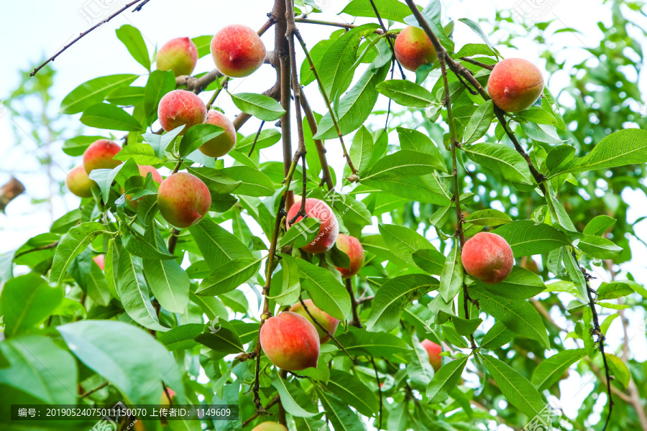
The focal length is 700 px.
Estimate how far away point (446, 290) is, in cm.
68.0
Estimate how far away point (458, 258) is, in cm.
70.5
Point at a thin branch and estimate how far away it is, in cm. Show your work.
Position in the image: (328, 105)
Opposite edges: (297, 31), (356, 179)
Size in the image = √((356 - 297)² + (179 - 31)²) = 159 px
Physical size ≈ 18.1 cm
Distance from the camera = focal length × physical size / size in the image = 700 × 18.1 / 159 = 79.7 cm
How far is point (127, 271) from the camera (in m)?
0.780
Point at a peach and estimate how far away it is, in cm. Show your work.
Position in the image: (290, 342)
Opposite edges: (267, 320), (315, 366)
Size in the image = √((315 - 267)² + (366 - 320)²) = 66 px
Physical size ≈ 6.8 cm
Distance from the camera = focal length × physical size / size in the image = 700 × 6.8 / 66 = 72.1 cm
